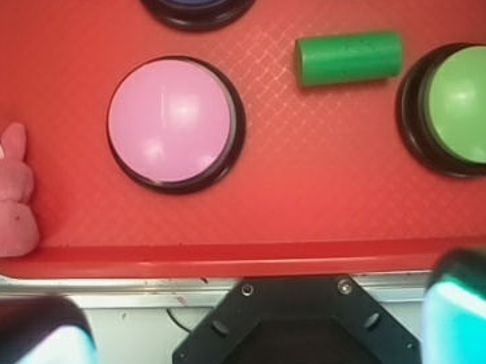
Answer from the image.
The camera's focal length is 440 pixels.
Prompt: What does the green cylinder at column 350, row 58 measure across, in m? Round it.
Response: Just about 0.03 meters.

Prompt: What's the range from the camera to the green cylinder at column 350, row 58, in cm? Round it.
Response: 26 centimeters, roughly.

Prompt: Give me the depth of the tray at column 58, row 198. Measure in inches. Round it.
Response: Its depth is about 11 inches.

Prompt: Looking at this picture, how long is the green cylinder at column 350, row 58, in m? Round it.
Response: Around 0.06 meters long.

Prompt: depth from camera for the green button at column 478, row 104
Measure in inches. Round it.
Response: The camera is 10 inches from the green button at column 478, row 104.

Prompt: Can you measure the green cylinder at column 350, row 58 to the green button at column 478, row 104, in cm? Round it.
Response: I get 8 centimeters.

